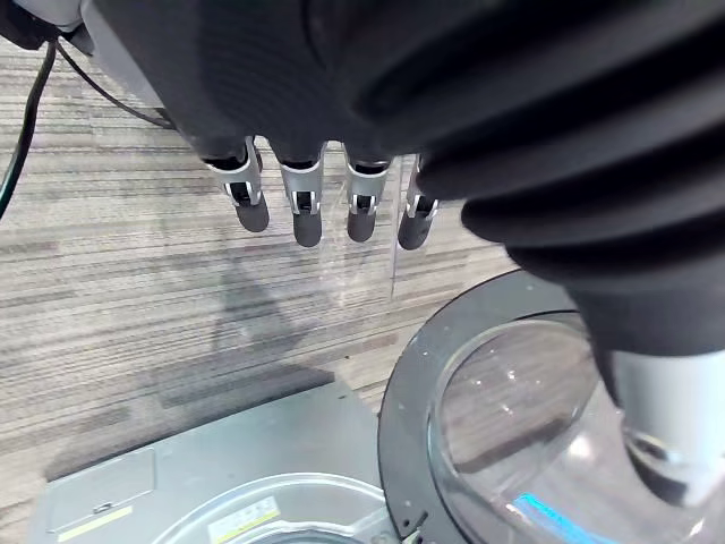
Input: Of the spot at pixel <523, 366> and the spot at pixel <180, 396>, which one is farther from the camera?
Output: Of the spot at pixel <180, 396> and the spot at pixel <523, 366>, the one sitting further away is the spot at pixel <180, 396>.
Input: Does the spot at pixel <22, 222> lie beyond 30 cm of the camera? Reply YES or NO.
Output: YES.
Input: The spot at pixel <306, 387> or the spot at pixel <684, 414>: which one is farther away from the camera?
Output: Comparing how far the spot at pixel <306, 387> and the spot at pixel <684, 414> are from the camera, the farther is the spot at pixel <306, 387>.
Input: Find the distance between the spot at pixel <376, 285> and the camera.
Output: From where the picture was taken, the spot at pixel <376, 285> is about 72.0 cm away.
